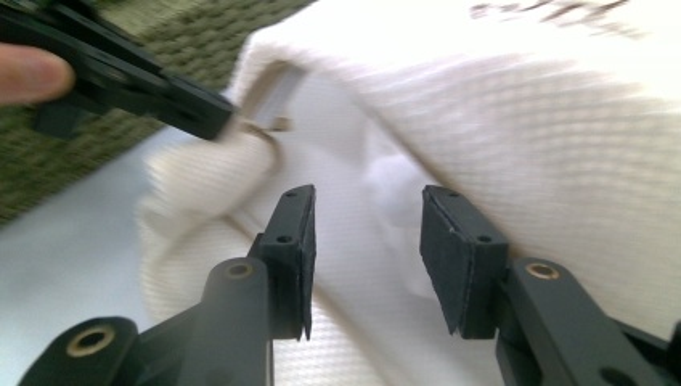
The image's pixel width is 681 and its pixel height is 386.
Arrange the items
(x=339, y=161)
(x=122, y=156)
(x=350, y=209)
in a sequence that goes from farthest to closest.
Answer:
(x=122, y=156)
(x=339, y=161)
(x=350, y=209)

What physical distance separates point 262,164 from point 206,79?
0.137 m

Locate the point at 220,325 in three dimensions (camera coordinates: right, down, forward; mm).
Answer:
(-19, 21, 55)

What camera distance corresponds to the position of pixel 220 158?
192 millimetres

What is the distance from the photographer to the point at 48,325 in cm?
19.1

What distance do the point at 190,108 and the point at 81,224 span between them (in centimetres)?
12.4

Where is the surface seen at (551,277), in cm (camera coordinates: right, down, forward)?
(4.0, 1.6, 6.6)

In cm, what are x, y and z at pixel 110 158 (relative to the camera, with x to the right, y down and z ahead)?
(-17.4, -2.6, 26.3)

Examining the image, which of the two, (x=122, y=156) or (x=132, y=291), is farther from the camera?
(x=122, y=156)

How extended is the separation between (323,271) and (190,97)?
11.5 centimetres

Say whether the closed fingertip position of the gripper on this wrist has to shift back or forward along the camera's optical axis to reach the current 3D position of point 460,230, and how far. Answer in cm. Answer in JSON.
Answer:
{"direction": "back", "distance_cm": 3.5}

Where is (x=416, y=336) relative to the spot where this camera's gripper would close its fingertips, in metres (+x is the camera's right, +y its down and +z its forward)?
(0.027, 0.061, 0.052)

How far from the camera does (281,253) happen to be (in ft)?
0.243

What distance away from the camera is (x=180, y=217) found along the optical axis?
7.51 inches

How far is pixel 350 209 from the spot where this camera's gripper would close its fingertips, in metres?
0.099

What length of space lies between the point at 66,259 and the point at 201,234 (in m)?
0.093

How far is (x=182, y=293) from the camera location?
18.6cm

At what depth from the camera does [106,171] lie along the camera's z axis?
10.20 inches

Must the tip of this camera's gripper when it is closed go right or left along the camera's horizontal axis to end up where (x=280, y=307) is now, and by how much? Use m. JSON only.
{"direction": "left", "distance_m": 0.022}

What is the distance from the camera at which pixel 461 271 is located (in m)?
0.075

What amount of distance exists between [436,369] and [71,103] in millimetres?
194

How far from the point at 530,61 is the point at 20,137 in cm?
28.9

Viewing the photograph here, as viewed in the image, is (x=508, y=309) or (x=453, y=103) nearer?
(x=508, y=309)

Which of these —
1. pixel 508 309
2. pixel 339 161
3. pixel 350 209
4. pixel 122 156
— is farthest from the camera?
pixel 122 156

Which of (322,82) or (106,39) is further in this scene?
(322,82)

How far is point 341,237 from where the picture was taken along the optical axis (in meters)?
0.201

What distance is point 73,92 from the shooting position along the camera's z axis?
5.55 inches
